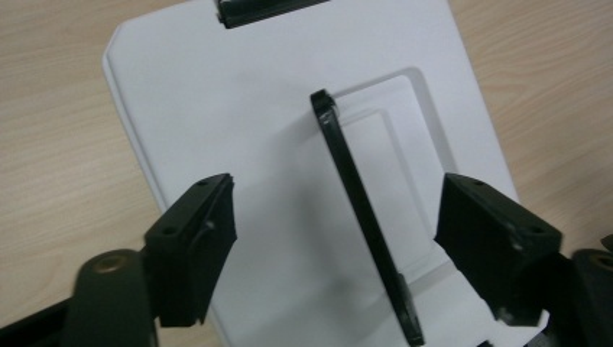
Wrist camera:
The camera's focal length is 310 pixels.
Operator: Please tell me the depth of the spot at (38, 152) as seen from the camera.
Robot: 244 millimeters
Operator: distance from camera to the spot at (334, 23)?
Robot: 160 millimeters
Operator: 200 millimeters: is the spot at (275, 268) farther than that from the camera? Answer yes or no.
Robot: No
